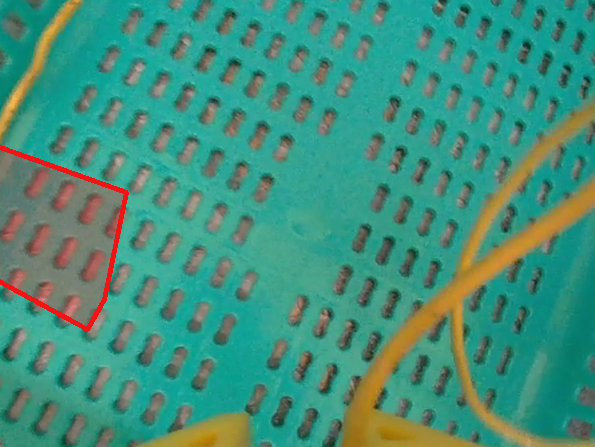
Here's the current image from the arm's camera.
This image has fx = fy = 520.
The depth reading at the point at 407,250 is 0.176 metres.
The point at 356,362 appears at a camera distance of 0.164 metres.
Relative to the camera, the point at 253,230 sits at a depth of 0.165 metres.
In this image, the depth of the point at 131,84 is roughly 0.166 metres.
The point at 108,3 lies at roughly 0.167 metres from the camera.
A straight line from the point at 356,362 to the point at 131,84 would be 0.113 metres long.
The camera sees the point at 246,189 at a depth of 0.167 metres.
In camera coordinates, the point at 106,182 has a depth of 0.159 metres.
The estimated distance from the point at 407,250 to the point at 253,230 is 0.052 metres.
